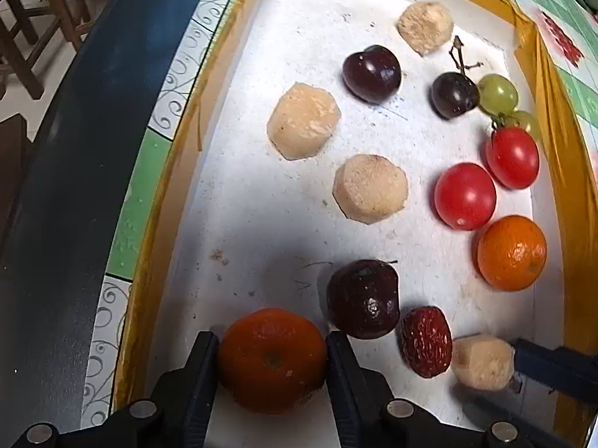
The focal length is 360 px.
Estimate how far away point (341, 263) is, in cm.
14.3
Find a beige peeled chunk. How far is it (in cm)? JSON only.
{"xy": [483, 362], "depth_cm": 12.4}
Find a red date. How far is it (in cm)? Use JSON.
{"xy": [426, 342], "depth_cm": 12.4}
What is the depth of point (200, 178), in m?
0.138
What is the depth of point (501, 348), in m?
0.124
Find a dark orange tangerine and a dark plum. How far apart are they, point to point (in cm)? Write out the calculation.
Dark orange tangerine: pixel (272, 362), depth: about 10.3 cm
Dark plum: pixel (363, 299), depth: about 11.9 cm
Difference in the image plane: about 3.5 cm
Depth difference = 11.9 - 10.3 = 1.6 cm
Total distance = sqrt(difference in the image plane^2 + depth difference^2) = sqrt(3.5^2 + 1.6^2) = 3.8 cm
